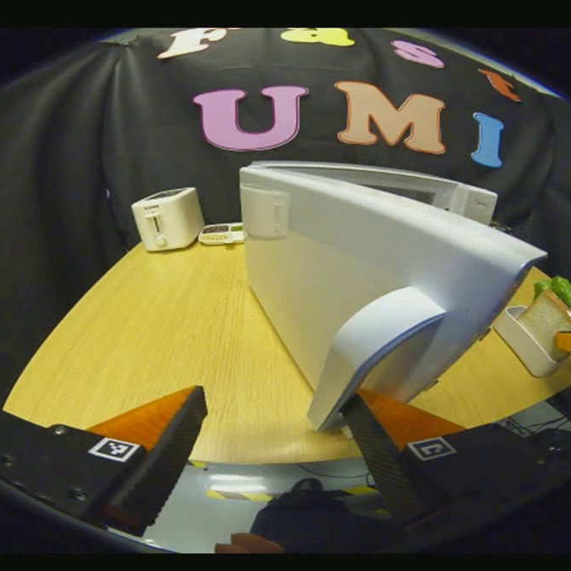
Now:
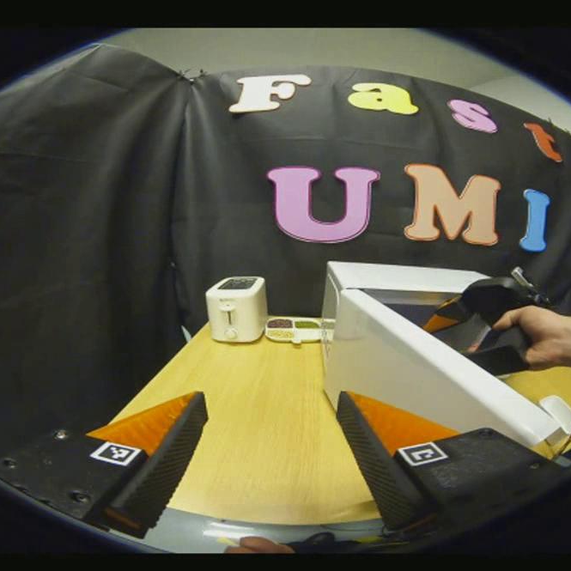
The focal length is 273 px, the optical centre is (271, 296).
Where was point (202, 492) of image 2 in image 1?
[118, 401]
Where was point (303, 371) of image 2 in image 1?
[234, 271]
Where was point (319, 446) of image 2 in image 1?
[240, 342]
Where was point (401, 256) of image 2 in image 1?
[334, 157]
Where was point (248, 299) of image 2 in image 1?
[173, 204]
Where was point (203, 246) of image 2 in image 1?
[133, 168]
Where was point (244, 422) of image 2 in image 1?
[165, 323]
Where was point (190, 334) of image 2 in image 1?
[126, 252]
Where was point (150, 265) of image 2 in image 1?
[81, 192]
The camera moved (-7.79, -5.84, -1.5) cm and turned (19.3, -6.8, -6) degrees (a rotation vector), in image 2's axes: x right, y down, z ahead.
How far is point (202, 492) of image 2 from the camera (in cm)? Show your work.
In image 1: (118, 401)
Lens distortion: too large to triangulate
Depth by eye ≈ 22.3 cm
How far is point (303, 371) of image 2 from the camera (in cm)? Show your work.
In image 1: (234, 271)
Lens distortion: too large to triangulate
Depth by eye ≈ 53.0 cm
